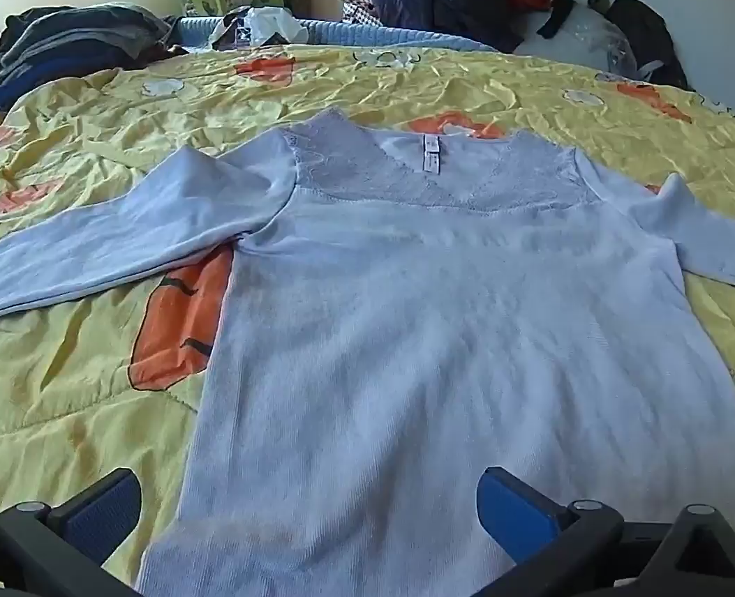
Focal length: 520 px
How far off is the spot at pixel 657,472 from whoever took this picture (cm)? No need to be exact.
21
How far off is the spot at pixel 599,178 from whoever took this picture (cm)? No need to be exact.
44
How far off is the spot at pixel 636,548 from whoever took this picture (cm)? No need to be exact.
8
